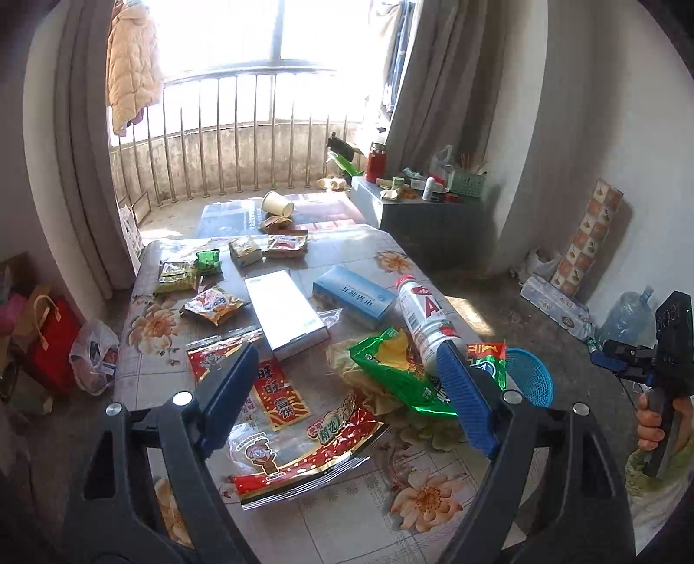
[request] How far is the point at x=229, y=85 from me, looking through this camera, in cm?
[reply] 143.9
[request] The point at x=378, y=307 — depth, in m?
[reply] 0.421
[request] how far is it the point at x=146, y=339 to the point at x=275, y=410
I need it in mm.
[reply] 256
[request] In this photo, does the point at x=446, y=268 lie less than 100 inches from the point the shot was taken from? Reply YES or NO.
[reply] YES
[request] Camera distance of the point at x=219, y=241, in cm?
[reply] 61.1
